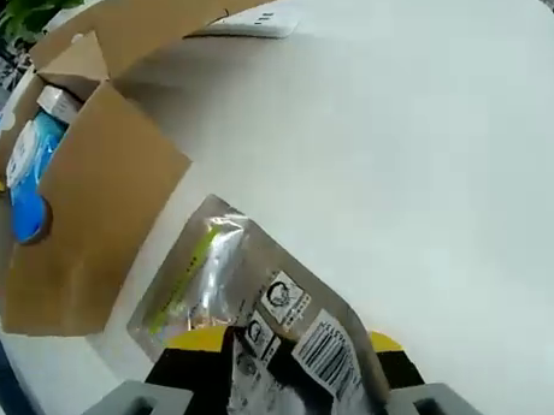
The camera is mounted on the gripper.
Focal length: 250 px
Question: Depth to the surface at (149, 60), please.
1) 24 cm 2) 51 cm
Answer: 1

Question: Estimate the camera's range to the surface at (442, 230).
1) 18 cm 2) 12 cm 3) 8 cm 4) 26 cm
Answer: 2

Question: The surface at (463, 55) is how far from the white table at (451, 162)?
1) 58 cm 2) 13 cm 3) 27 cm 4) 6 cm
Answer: 2

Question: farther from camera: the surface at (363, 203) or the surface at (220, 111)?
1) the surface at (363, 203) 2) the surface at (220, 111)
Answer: 2

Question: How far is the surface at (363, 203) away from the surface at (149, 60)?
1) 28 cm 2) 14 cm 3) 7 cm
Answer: 1

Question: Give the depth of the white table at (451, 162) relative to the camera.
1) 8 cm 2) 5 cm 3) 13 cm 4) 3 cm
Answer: 3

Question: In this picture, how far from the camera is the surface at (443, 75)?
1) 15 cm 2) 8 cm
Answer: 1

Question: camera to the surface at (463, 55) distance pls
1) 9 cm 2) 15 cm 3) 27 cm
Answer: 2

